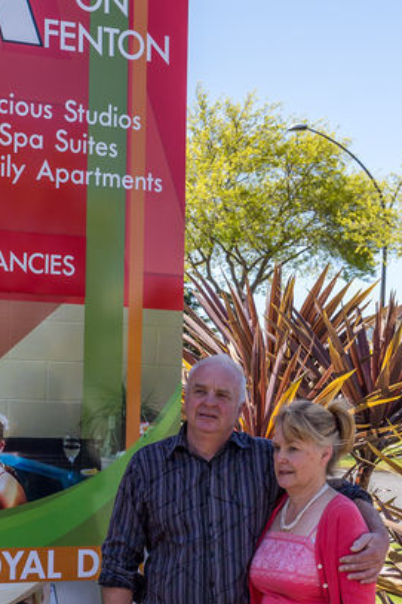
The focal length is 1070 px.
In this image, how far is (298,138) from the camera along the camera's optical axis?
33271 mm

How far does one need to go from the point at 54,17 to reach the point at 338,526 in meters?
2.46

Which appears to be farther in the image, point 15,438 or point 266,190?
point 266,190

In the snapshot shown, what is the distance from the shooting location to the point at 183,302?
15.7 feet

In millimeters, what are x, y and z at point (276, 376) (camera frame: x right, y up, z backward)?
(350, -350, -5026)

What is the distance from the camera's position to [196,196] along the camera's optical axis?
106 ft

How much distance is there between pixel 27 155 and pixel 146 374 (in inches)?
41.9

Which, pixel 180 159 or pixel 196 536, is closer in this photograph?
pixel 196 536

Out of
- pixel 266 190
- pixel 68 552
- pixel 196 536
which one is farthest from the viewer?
pixel 266 190

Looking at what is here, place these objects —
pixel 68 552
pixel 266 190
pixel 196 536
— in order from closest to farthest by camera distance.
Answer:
pixel 196 536 → pixel 68 552 → pixel 266 190

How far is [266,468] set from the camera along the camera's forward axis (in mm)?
3833

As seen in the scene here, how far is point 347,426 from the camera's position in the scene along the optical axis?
3.62 m

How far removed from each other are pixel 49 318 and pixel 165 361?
22.9 inches

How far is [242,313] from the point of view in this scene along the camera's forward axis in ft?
18.6

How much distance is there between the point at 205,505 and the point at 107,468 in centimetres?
89

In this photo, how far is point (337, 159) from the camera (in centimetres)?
3379

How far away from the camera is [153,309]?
185 inches

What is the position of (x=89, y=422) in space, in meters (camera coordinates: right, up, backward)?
(-0.47, -0.51, -4.49)

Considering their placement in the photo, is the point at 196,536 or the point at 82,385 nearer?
the point at 196,536

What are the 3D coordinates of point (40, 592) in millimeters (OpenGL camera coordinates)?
(-662, -1206, -4308)

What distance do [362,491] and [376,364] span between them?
2087mm

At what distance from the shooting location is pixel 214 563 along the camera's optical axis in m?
3.66

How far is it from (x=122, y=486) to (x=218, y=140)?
30.0 meters
